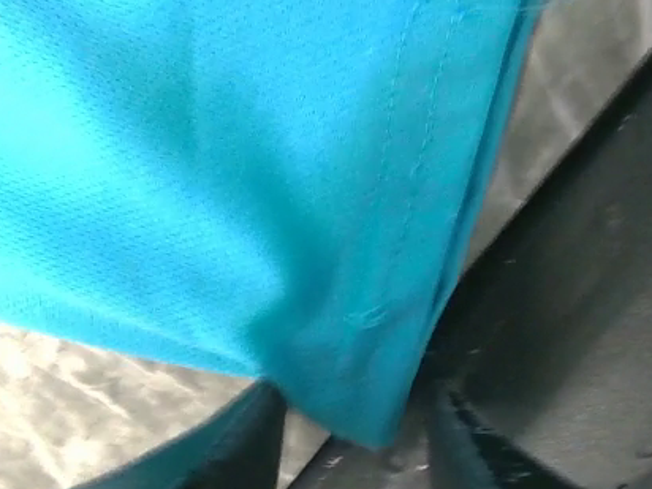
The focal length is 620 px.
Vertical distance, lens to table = 13.4 cm
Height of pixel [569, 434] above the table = 0.0 cm
